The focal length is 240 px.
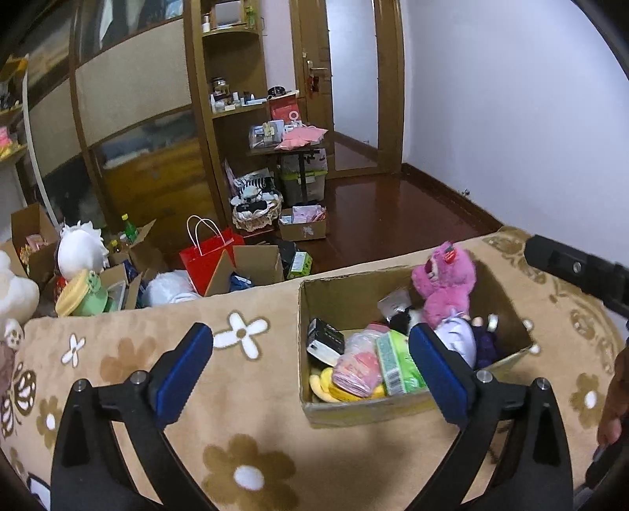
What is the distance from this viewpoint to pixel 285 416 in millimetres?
247

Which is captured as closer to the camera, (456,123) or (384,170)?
(456,123)

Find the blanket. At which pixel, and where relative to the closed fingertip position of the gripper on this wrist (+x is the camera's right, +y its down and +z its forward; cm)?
(243,397), offset (-8.7, 14.5, 13.6)

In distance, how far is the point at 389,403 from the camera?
6.63 inches

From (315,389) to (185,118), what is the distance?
127.7cm

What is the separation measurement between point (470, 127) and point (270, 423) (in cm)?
179.7

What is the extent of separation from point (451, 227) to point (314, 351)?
1.48 metres

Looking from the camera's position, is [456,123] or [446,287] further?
[456,123]

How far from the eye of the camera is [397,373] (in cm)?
19.9

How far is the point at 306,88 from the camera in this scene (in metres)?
1.43

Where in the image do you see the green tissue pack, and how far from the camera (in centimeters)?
(397,363), 20.5 centimeters

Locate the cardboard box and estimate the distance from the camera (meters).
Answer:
(350,408), 0.166 meters

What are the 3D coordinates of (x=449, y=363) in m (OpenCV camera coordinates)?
(0.051, 0.040, 0.073)

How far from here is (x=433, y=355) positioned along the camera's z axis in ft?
0.27

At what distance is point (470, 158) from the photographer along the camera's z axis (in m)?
1.29

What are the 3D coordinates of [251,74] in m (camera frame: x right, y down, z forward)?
(-0.336, -1.016, 1.039)

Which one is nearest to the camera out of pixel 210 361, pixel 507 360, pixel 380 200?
pixel 507 360

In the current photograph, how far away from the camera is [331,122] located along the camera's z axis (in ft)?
5.42

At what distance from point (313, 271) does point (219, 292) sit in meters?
0.50

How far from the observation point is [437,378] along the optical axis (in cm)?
7.6
